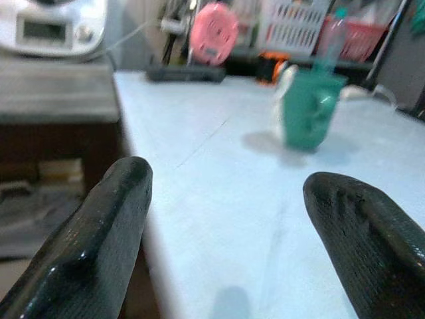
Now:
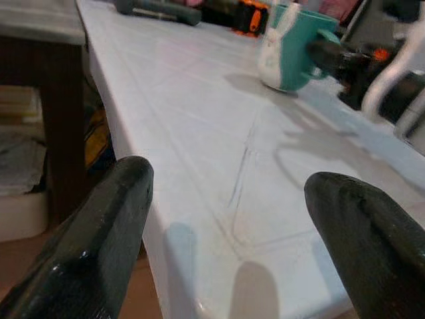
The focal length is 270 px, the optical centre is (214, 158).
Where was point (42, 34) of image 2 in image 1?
[82, 116]
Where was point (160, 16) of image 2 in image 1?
[187, 78]
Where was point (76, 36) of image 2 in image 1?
[111, 114]
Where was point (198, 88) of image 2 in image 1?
[221, 158]
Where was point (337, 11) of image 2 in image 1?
[362, 48]
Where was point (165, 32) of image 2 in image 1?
[191, 96]
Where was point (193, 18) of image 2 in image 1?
[217, 77]
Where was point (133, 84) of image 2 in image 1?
[158, 162]
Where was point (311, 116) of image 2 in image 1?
hidden
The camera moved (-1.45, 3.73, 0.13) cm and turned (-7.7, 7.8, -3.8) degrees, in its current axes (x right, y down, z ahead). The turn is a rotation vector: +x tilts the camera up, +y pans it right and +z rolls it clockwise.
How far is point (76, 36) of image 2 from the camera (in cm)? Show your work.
Match in image 1: (111, 114)
Lens distortion: small
Corrected for the turn = (111, 114) rotated by (7.7, -7.8, 3.8) degrees = (67, 63)
Shift in y = 63 − 36 = 27 px
Pixels from centre = 63 − 158 = -95 px
Depth = (focal length × move down − pixels from centre × move ahead) / shift = (270 × 3.73 − (-95) × 0.13) / 27 = (1007.1 − (-12.35)) / 27 = 1019.45 / 27 = 37.8 cm
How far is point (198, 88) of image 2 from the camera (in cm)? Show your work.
Match in image 1: (221, 158)
Lens distortion: small
Corrected for the turn = (221, 158) rotated by (7.7, -7.8, 3.8) degrees = (185, 121)
Shift in y = 121 − 88 = 33 px
Pixels from centre = 121 − 158 = -37 px
Depth = (focal length × move down − pixels from centre × move ahead) / shift = (270 × 3.73 − (-37) × 0.13) / 33 = (1007.1 − (-4.81)) / 33 = 1011.91 / 33 = 30.7 cm
